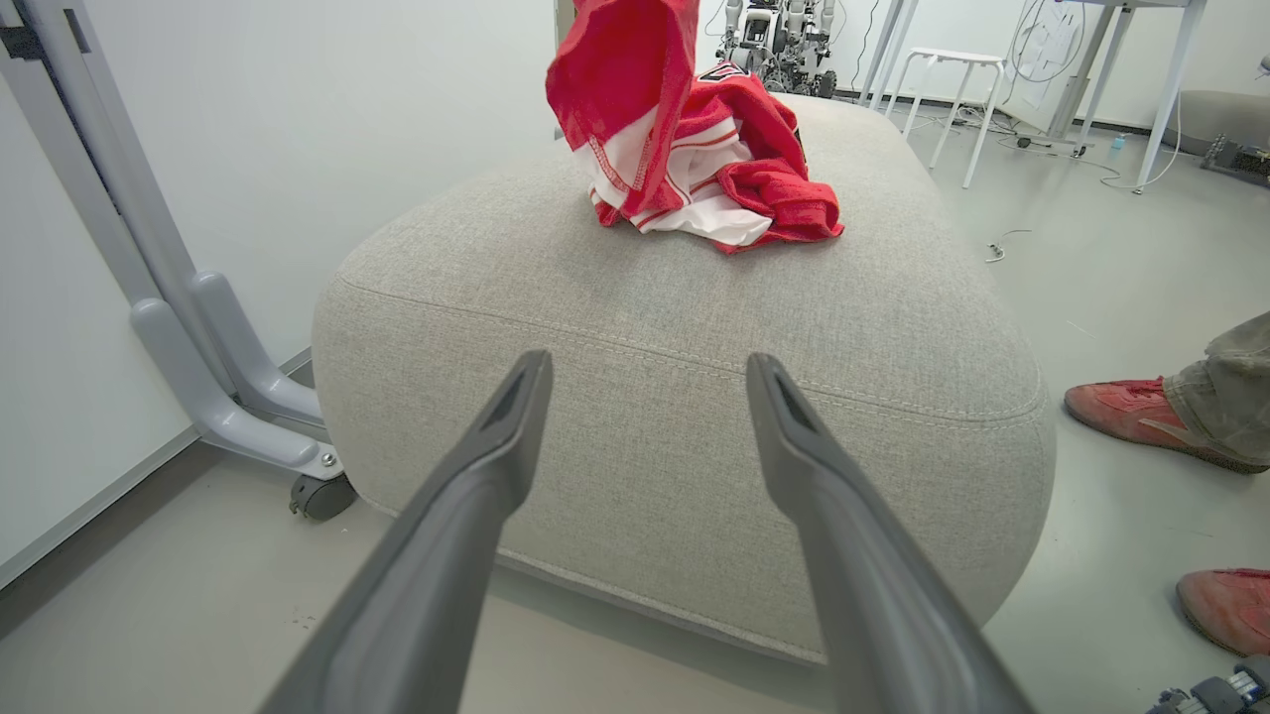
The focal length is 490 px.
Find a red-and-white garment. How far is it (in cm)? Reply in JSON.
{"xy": [624, 90], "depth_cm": 30.8}
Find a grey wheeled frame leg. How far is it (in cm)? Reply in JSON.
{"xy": [218, 397], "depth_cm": 55.7}
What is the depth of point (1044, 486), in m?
0.275
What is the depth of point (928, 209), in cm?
45.1
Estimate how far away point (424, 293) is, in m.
0.340
